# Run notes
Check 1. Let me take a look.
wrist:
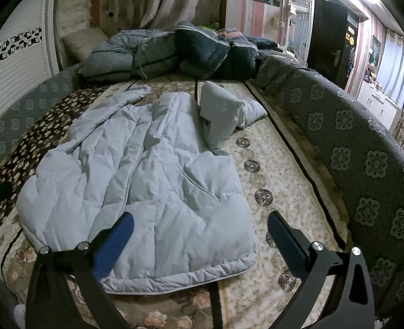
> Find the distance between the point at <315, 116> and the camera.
18 in
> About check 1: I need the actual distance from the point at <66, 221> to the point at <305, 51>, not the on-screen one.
112 in
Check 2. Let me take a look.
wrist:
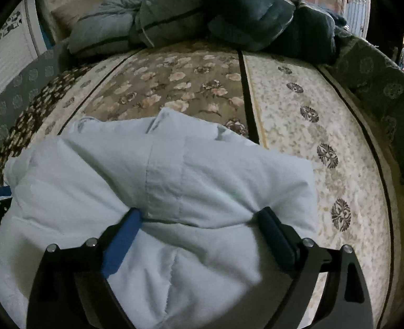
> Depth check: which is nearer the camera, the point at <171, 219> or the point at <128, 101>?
the point at <171, 219>
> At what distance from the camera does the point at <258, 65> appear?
15 in
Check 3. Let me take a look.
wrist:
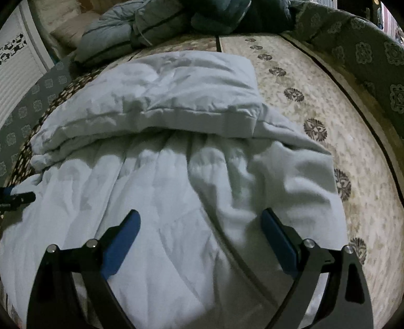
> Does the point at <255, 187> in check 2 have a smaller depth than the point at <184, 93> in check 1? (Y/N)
Y
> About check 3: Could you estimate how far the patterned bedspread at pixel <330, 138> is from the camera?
8 in
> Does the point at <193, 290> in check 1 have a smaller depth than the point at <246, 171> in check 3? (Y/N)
N
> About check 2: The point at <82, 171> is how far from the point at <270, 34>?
23 in
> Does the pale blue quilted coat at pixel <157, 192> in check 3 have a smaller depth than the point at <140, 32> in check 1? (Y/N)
Y
